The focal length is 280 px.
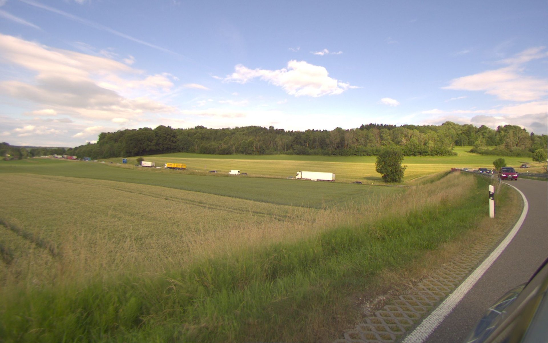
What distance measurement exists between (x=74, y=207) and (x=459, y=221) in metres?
34.0

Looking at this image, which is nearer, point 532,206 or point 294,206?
point 532,206

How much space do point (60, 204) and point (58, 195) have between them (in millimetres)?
7687

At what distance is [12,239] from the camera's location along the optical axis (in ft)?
56.9

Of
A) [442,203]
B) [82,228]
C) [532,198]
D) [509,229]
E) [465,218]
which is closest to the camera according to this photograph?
[509,229]

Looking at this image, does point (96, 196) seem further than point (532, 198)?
Yes

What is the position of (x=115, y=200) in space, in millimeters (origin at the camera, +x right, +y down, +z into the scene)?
(-19786, 4015, 36274)

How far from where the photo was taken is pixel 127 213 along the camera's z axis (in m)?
29.0

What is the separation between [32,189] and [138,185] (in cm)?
1620

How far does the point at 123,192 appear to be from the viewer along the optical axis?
145 ft

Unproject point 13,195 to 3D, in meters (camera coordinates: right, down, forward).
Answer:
(-31.85, 3.24, 35.19)

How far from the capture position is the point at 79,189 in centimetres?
4632

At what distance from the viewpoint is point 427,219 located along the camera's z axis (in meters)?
9.05

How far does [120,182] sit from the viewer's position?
62.7m

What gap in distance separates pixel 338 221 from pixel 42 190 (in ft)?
145

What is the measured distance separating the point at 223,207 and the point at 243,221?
9.05m

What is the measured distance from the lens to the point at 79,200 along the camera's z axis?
35194mm

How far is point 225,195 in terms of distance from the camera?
4981 centimetres

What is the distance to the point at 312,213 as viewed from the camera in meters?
33.7

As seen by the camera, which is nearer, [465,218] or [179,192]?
[465,218]

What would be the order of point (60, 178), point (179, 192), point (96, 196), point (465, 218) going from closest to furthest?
point (465, 218) → point (96, 196) → point (179, 192) → point (60, 178)

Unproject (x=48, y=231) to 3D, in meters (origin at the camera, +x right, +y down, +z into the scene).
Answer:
(-15.68, 4.29, 20.04)

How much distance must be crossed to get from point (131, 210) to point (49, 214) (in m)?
7.02
